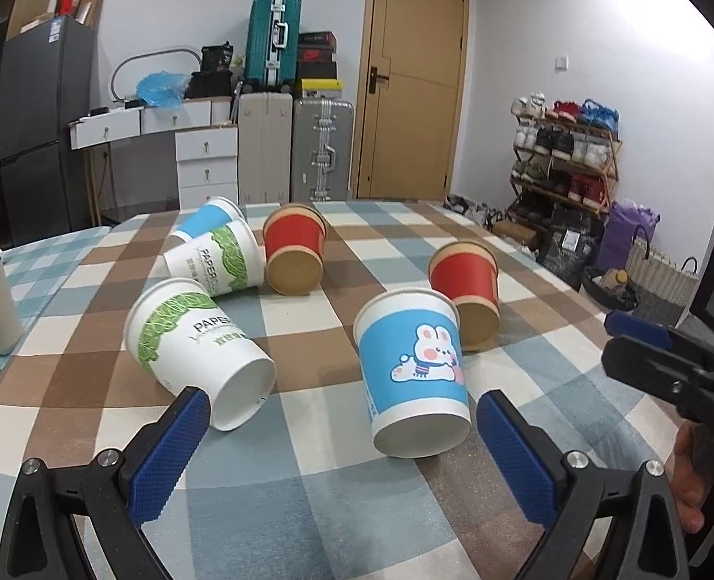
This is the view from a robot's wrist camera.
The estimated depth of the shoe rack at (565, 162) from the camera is 1.695 m.
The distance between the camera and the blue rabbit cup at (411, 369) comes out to 0.173 m.
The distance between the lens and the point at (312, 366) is 0.255 m.
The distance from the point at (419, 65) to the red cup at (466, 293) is 2.935 m.
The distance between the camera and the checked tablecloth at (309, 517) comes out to 0.144 m.
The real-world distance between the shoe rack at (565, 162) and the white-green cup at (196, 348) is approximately 2.310 m.
